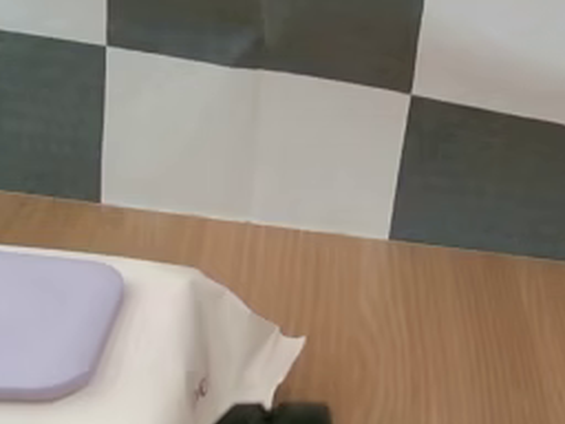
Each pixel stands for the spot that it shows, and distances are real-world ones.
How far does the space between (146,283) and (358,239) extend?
195 millimetres

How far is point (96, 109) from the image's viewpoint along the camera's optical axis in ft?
1.497

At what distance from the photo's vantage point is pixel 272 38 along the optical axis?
42.1 centimetres

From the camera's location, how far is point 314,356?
37.4 cm

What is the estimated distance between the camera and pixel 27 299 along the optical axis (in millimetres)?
264

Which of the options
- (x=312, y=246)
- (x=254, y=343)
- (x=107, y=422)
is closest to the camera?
(x=107, y=422)

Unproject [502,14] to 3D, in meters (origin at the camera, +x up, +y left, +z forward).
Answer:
(0.090, -0.100, 0.382)

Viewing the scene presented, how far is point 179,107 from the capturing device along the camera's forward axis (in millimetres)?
449

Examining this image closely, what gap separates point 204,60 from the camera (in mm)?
436

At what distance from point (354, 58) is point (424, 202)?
90 millimetres

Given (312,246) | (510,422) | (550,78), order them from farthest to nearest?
(312,246)
(550,78)
(510,422)

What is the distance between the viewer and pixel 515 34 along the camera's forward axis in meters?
0.387

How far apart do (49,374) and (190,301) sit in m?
0.059

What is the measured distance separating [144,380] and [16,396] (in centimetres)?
3.4

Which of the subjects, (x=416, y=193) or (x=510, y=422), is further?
(x=416, y=193)

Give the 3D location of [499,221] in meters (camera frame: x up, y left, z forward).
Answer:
(-0.005, -0.118, 0.455)

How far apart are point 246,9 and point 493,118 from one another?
133 mm

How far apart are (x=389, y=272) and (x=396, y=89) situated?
0.306 ft

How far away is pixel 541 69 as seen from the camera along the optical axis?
0.395 metres

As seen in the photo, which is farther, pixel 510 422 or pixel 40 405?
pixel 510 422

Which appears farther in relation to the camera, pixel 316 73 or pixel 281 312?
pixel 316 73

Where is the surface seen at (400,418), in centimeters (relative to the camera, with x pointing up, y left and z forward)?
(-8.3, -4.8, 34.3)

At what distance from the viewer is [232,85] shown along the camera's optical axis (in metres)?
0.439
